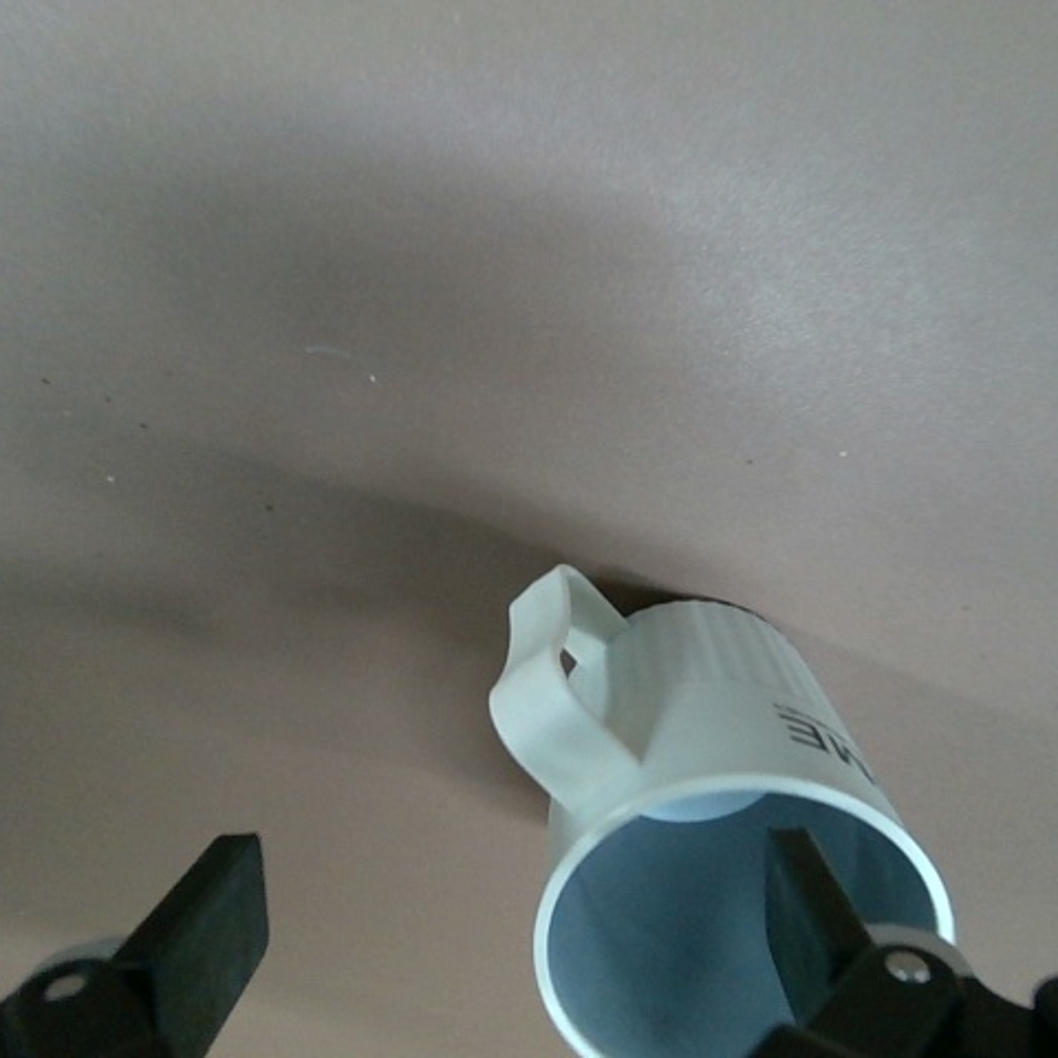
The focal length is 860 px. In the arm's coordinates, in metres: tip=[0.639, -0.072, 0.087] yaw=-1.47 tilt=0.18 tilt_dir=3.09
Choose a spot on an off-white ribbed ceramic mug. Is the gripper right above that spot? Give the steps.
Off-white ribbed ceramic mug: pixel (713, 814)
Spot straight below the gripper: (541, 652)
Gap right in the image ≈ 0.050 m
Gap up in the image ≈ -0.049 m
Image right, in the arm's axes = (cos(yaw), sin(yaw)) = (cos(-1.47), sin(-1.47)) = (0.101, -0.995)
Image up, in the arm's axes = (-sin(yaw), cos(yaw)) = (0.995, 0.101)
Move = gap right * image right + gap up * image up = 0.050 * (0.101, -0.995) + (-0.049) * (0.995, 0.101) = (-0.044, -0.055) m
Goal = tip + move = (0.639, -0.072) + (-0.044, -0.055) = (0.595, -0.127) m
Length of the move = sqrt((-0.044)^2 + (-0.055)^2) = 0.070 m
Lined up (within 0.02 m)? 0.070 >= 0.02, so no
